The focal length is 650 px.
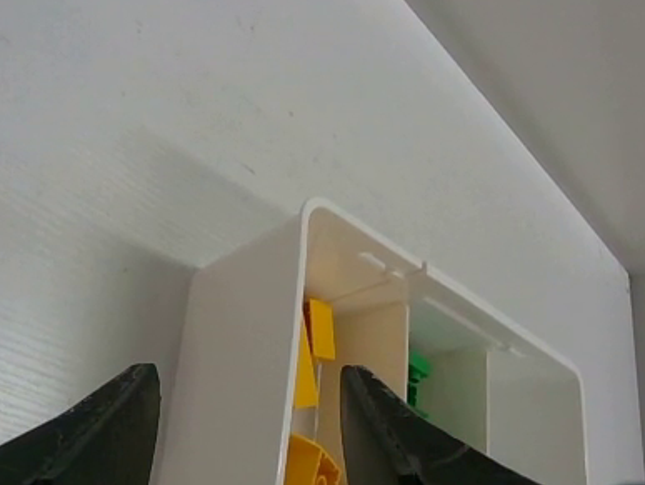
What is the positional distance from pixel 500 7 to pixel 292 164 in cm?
31.1

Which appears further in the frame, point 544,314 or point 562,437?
point 544,314

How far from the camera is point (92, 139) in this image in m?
0.311

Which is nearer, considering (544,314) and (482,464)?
(482,464)

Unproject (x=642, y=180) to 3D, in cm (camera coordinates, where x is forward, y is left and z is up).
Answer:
(80.0, -37.7, 7.1)

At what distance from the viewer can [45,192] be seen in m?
0.284

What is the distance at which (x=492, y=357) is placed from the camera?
0.433 metres

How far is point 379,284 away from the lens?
0.342 m

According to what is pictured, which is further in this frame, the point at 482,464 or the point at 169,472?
the point at 169,472

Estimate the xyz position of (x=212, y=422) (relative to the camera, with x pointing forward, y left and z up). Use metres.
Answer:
(0.268, 0.047, -0.076)

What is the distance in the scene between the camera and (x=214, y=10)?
40.3 centimetres

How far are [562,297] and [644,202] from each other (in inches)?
8.19

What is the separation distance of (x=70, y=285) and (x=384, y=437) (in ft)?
0.723

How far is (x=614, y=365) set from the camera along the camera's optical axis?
80.3 cm

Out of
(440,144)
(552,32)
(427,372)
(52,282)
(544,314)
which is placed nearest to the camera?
(52,282)

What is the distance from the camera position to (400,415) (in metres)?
0.107

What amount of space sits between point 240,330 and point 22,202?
108 millimetres

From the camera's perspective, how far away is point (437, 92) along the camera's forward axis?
608 millimetres

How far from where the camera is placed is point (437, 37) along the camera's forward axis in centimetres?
64.3

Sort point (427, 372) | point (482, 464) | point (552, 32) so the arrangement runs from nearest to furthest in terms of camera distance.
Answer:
point (482, 464), point (427, 372), point (552, 32)

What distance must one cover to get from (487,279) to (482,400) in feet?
0.689

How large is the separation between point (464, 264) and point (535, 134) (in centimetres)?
25.8

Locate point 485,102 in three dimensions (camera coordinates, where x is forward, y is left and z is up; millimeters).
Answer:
(689, -165, 141)
